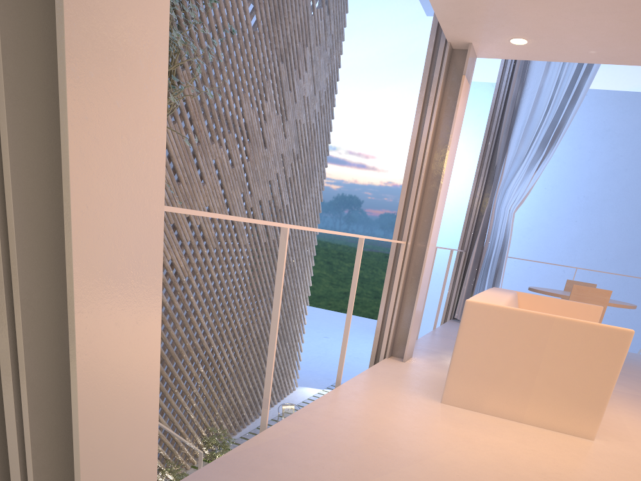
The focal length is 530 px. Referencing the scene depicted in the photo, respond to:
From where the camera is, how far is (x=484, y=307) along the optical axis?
1716mm

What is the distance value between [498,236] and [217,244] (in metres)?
1.98

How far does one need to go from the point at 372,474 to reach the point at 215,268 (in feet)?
10.5

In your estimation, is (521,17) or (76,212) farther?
(521,17)

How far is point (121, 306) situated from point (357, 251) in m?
1.22

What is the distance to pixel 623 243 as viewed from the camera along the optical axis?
363 inches

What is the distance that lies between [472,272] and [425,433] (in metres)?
2.63

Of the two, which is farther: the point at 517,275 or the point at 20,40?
the point at 517,275

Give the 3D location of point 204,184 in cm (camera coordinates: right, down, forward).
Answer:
(-74, -32, 377)

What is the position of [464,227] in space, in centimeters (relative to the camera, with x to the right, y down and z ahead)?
(102, -7, 407)

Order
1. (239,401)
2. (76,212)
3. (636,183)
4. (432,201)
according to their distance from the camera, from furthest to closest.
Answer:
(636,183)
(239,401)
(432,201)
(76,212)

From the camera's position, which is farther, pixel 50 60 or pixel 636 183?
pixel 636 183

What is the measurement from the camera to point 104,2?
626 mm

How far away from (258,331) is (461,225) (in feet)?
20.3

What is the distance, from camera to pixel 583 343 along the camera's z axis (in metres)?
1.60

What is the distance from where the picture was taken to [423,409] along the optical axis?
5.39ft

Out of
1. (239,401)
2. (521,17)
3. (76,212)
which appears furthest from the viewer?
(239,401)

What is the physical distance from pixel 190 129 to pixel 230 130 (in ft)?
1.85

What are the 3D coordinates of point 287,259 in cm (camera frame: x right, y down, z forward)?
(-33, 19, 550)

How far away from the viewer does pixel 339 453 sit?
1.18 metres

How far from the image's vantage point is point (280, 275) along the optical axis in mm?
1287

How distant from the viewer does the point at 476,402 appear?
1.70 m

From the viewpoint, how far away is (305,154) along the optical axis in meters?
5.66
